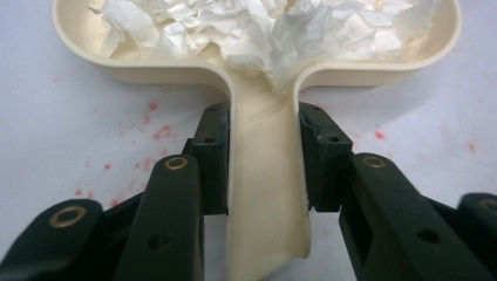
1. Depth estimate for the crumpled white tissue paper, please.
Approximately 104 mm.
